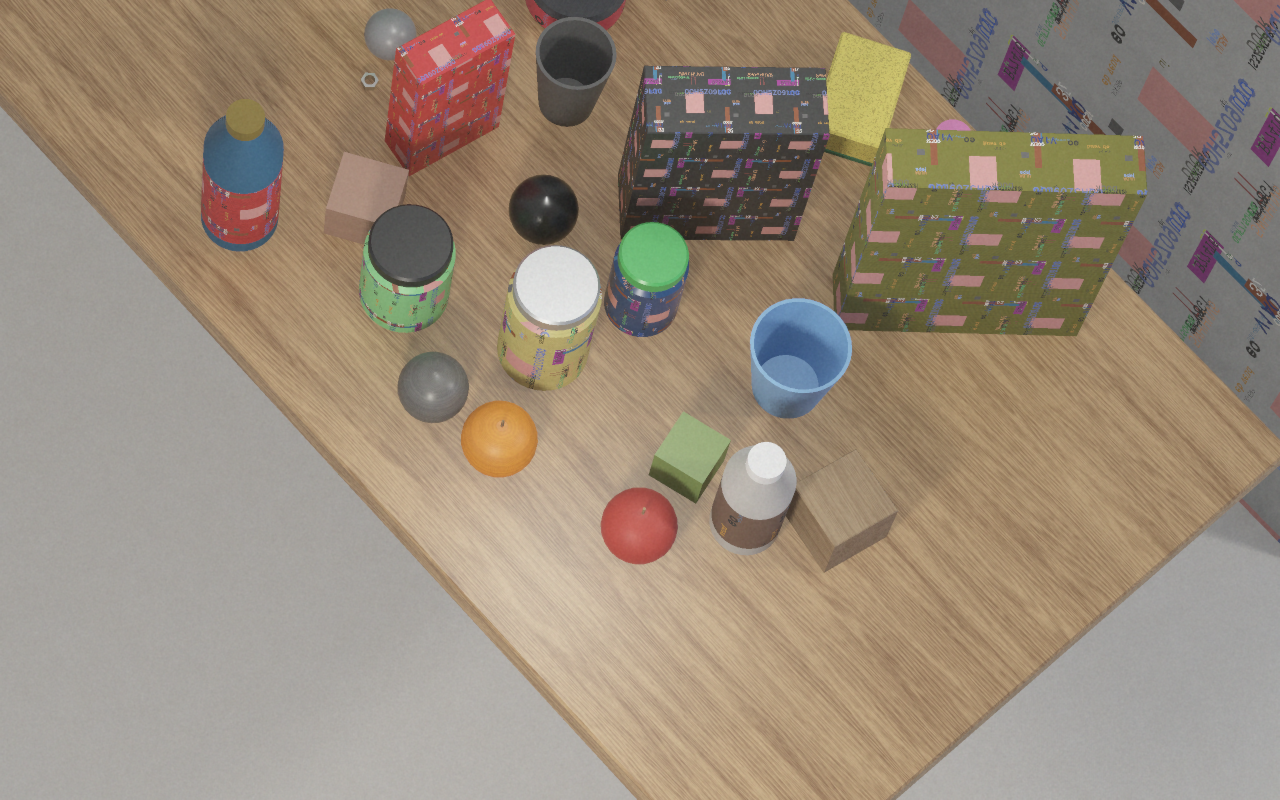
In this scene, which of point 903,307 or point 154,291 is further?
point 154,291

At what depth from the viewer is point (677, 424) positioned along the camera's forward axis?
357.2 cm

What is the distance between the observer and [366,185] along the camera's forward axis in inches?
142.41

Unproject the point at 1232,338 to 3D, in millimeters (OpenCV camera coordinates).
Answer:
(545, -57, 4159)

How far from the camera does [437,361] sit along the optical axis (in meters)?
3.560

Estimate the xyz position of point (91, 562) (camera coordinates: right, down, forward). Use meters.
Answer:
(-0.512, 0.152, 4.219)

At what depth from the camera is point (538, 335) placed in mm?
3513

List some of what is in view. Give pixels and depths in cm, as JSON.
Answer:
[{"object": "box", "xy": [724, 150], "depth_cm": 352.5}, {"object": "sponge", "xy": [862, 95], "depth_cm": 370.5}]

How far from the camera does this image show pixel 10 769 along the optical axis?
162.81 inches

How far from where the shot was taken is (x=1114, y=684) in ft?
14.046

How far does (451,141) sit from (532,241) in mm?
108

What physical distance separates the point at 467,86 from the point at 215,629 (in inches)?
32.26

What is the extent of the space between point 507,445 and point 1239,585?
3.453ft

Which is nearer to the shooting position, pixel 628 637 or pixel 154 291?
pixel 628 637

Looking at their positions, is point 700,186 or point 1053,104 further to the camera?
point 1053,104

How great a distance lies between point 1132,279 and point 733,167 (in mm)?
793

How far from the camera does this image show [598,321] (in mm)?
3647

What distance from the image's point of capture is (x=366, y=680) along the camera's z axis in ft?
13.792
